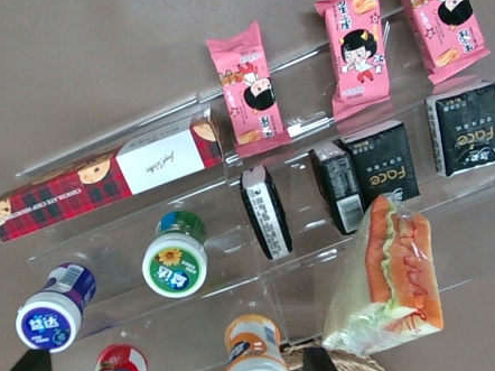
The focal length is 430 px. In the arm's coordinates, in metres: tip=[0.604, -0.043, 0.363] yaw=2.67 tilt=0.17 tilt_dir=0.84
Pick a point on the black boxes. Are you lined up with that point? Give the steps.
Black boxes: at (382, 160)
Spot straight below the gripper: (214, 158)
Offset right in the picture ~ 0.153 m
Offset up in the picture ~ 0.019 m
Picture right, in the arm's axes = (cos(yaw), sin(yaw)) = (cos(2.67), sin(2.67)) = (-0.891, 0.454)
Picture up, in the arm's axes = (-sin(yaw), cos(yaw)) = (-0.454, -0.891)
Move = offset right * picture right + offset up * picture up = 0.153 * (-0.891, 0.454) + 0.019 * (-0.454, -0.891) = (-0.145, 0.053) m
Goal = tip + move = (0.604, -0.043) + (-0.145, 0.053) = (0.459, 0.010) m
Distance to move = sqrt((-0.145)**2 + 0.053**2) = 0.154 m
Lined up (within 0.02 m)? 0.154 >= 0.02, so no
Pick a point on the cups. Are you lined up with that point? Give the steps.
Cups: at (176, 261)
Spot straight below the gripper: (214, 158)
Offset right in the picture ~ -0.028 m
Offset up in the picture ~ -0.055 m
Picture right, in the arm's axes = (cos(yaw), sin(yaw)) = (cos(2.67), sin(2.67)) = (-0.891, 0.454)
Picture up, in the arm's axes = (-sin(yaw), cos(yaw)) = (-0.454, -0.891)
Move = offset right * picture right + offset up * picture up = -0.028 * (-0.891, 0.454) + (-0.055) * (-0.454, -0.891) = (0.050, 0.036) m
Goal = tip + move = (0.604, -0.043) + (0.050, 0.036) = (0.654, -0.007) m
Distance to move = sqrt(0.050**2 + 0.036**2) = 0.062 m
Lined up (within 0.02 m)? 0.062 >= 0.02, so no
